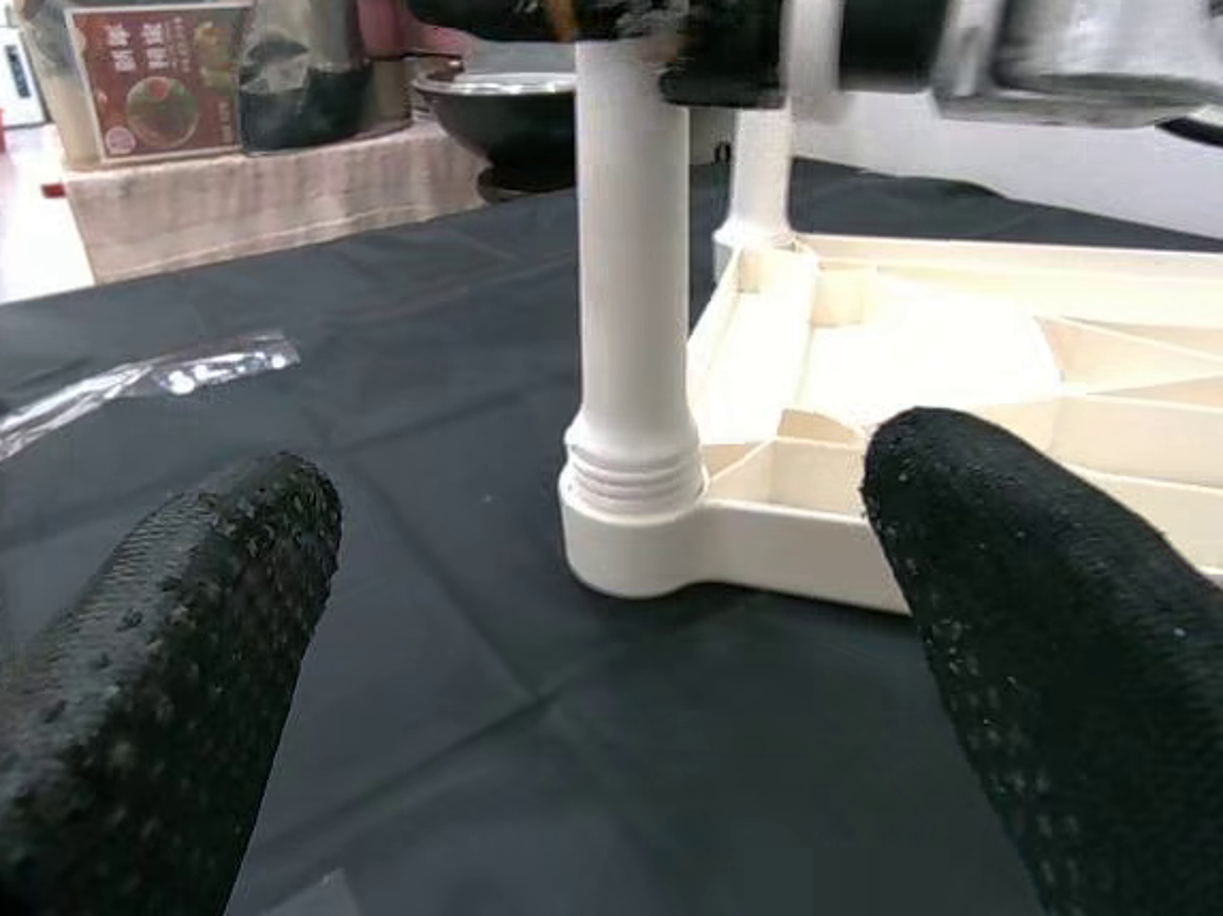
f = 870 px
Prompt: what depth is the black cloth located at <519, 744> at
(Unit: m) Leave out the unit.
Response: 0.251

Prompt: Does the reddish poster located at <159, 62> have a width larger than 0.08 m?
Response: Yes

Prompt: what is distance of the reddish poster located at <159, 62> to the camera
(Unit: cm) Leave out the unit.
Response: 103.6

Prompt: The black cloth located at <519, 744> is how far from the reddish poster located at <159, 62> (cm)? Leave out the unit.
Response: 104.0

